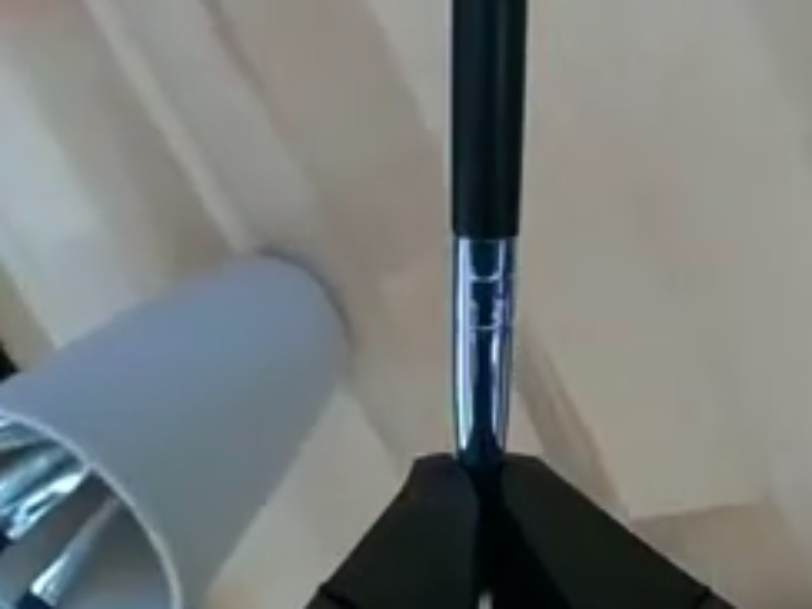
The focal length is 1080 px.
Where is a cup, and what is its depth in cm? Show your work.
Location: (181, 394)
Edges: (88, 333), (216, 570)
Size in pixels = √((216 − 88)² + (570 − 333)²) = 269 px
Actual size ≈ 7.6 cm
Distance from the camera = focal length × actual size / size in pixels = 1080 × 7.6 / 269 = 30.5 cm
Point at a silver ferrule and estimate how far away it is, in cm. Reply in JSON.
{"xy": [484, 257], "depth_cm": 10.3}
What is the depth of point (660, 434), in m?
0.330
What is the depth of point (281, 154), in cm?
34.5
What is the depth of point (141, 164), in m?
0.374
